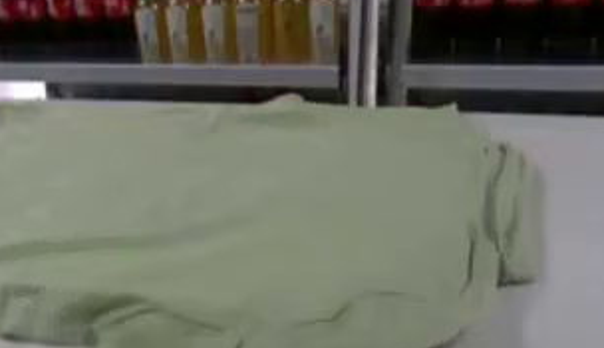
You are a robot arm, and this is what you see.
the cloth at [167, 217] camera depth ... 19 inches
the spot at pixel [20, 205] depth ... 20 inches
the spot at pixel [320, 50] z-depth ... 50 inches
point-to-point distance the cloth at [167, 217]–the spot at pixel [320, 50] ... 33 inches
depth of the spot at pixel [424, 114] ... 27 inches
distance from the spot at pixel [577, 245] to the spot at pixel [20, 205] ... 16 inches
